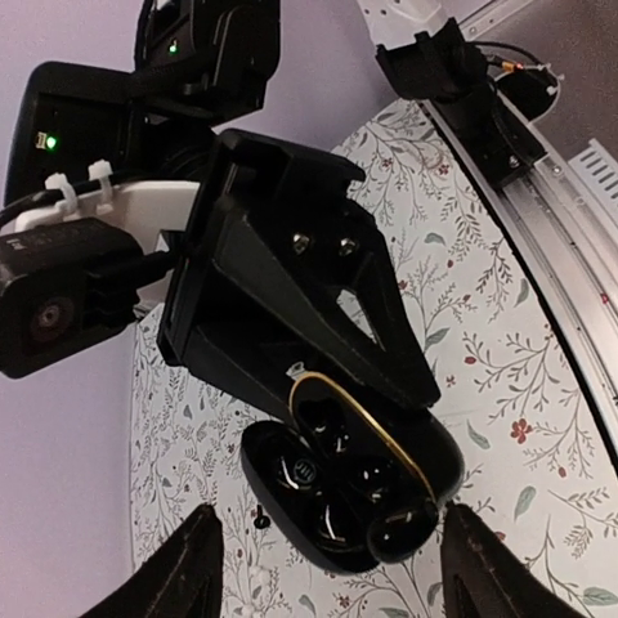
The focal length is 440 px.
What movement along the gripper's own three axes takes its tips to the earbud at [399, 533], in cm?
Right: 1.6 cm; down: 0.0 cm; back: 0.3 cm

